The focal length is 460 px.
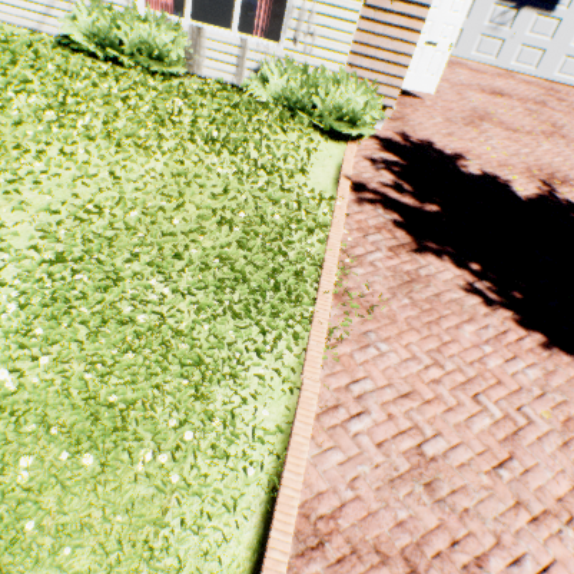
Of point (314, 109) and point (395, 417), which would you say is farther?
point (314, 109)

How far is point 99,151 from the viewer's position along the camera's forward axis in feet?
22.0

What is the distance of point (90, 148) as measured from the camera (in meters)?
6.74

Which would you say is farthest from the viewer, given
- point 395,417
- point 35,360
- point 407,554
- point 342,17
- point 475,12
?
point 475,12

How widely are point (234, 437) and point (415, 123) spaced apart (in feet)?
28.3

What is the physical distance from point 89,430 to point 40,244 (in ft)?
8.56

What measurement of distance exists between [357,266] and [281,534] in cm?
354

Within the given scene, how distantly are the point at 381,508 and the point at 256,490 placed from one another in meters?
1.10

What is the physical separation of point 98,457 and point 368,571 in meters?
2.39

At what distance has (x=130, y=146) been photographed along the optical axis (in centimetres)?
691

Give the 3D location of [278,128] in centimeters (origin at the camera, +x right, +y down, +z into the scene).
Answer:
(-17, -279, 807)

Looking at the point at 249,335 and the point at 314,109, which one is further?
the point at 314,109

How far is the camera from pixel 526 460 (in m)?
4.69

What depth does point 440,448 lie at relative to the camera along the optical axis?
4.58 m

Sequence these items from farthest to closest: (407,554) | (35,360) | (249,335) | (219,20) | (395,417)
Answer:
(219,20), (249,335), (395,417), (35,360), (407,554)

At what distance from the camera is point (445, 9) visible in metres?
10.4

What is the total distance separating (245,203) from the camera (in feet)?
21.8

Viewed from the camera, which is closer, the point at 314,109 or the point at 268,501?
the point at 268,501

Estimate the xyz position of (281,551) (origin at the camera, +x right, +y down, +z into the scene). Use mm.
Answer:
(-55, 2082, 3599)

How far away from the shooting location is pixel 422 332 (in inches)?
221

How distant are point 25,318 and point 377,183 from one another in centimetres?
578

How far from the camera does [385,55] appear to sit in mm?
8704

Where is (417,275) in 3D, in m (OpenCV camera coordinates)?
(1.75, -0.15, 6.35)
